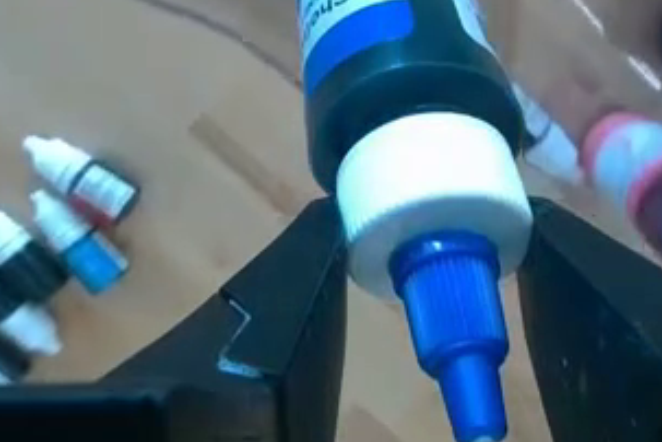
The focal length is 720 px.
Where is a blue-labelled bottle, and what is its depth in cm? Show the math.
Location: (414, 119)
Edges: (322, 184), (518, 114)
Apparent span = √((518 − 322)² + (184 − 114)²) = 208 px
Actual span ≈ 3.2 cm
Distance = focal length × actual span ÷ apparent span = 720 × 3.2 ÷ 208 = 11.1 cm
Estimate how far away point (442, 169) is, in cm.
9.5
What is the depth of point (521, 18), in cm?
28.4
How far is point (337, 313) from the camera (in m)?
0.089
